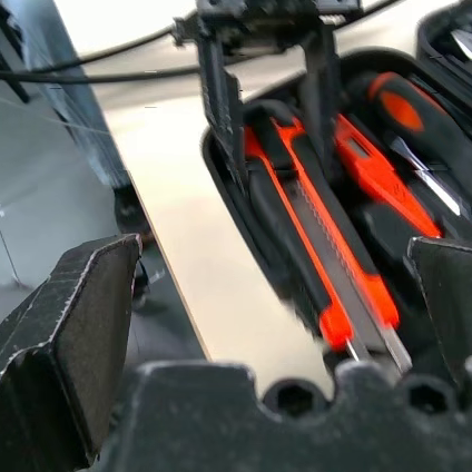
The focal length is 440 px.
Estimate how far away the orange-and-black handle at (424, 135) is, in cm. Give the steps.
Actual size ≈ 2.5 cm
Edges: (413, 149), (444, 111)
Size in the image = √((444 - 413)² + (149 - 111)²) = 49 px
Distance = focal length × actual size / size in the image = 440 × 2.5 / 49 = 22.4 cm
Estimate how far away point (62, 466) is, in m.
0.063
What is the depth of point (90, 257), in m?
0.075
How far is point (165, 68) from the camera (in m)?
0.321
